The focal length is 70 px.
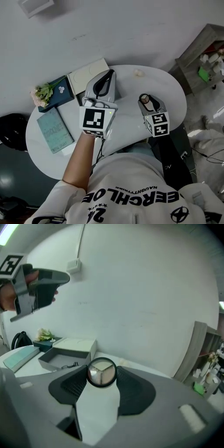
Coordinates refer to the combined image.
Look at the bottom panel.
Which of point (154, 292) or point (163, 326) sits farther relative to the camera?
point (163, 326)

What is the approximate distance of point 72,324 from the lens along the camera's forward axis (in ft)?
1.317

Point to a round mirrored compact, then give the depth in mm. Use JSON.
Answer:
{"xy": [101, 373], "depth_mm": 103}

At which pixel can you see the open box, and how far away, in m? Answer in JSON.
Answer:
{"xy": [60, 362], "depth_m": 0.274}

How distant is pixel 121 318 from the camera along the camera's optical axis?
38.7 cm

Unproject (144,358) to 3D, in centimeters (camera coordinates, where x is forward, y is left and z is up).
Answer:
(46.7, -24.9, -16.7)

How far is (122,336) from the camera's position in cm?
42.1

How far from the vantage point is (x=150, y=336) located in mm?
419

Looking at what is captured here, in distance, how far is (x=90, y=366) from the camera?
0.106m

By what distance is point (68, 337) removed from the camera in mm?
424

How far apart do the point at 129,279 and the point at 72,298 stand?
14.73 inches

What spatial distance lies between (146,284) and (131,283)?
91 mm

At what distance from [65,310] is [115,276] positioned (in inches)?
15.29

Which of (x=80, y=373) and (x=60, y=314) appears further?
(x=60, y=314)

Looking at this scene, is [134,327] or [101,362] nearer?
[101,362]

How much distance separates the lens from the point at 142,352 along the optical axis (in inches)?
17.74

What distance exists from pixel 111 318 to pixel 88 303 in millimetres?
173

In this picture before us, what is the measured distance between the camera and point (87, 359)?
27.2cm

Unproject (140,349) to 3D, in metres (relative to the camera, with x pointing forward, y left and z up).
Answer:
(0.445, -0.199, -0.092)
